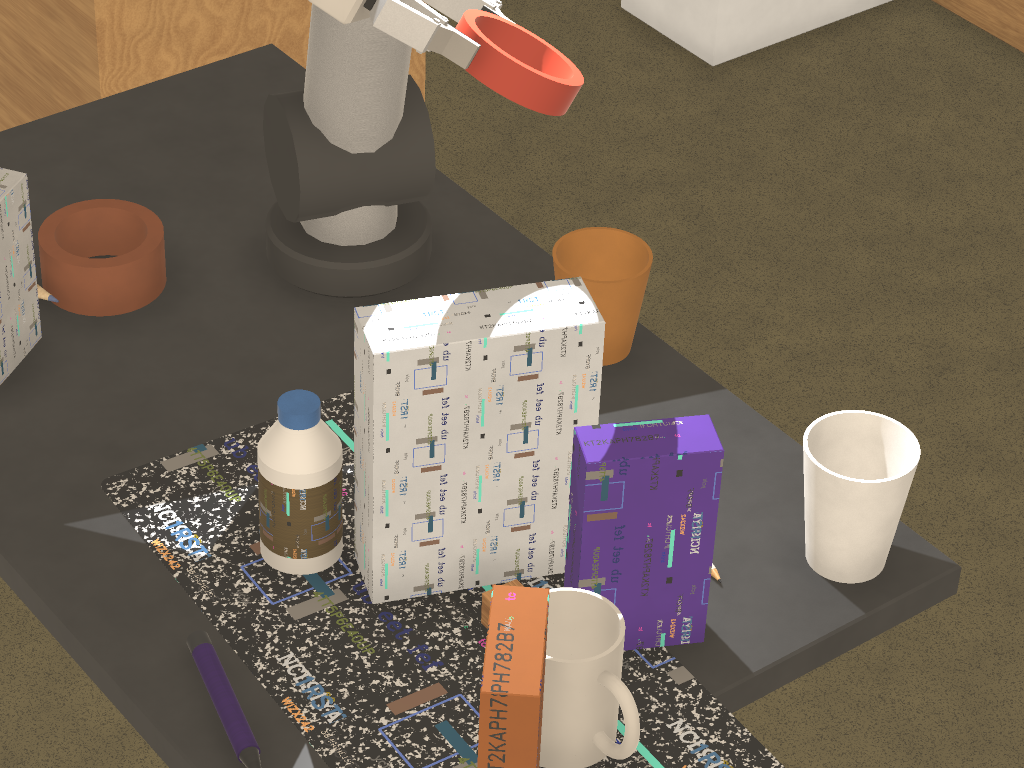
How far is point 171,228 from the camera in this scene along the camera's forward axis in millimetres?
2224

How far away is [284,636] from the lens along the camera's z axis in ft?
5.961

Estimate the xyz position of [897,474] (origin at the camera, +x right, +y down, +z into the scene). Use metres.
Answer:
(0.280, 0.066, 1.878)

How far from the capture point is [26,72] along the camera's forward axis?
318.3cm

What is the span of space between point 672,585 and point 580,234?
1.302 feet

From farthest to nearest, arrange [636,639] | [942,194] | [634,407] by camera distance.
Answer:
[942,194] > [634,407] > [636,639]

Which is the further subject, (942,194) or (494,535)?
(942,194)

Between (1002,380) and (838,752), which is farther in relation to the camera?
(1002,380)

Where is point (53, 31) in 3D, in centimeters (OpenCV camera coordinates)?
(-54.5, -41.9, 307.6)

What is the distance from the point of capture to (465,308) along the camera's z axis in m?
1.759

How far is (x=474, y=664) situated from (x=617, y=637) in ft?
0.444

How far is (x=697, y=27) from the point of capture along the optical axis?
3702 mm

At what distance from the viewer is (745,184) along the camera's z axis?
11.358 ft

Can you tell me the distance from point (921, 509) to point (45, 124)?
1122mm

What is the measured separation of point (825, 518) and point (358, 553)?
0.337m

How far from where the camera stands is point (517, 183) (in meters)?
3.444

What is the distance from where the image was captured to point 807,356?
10.348ft
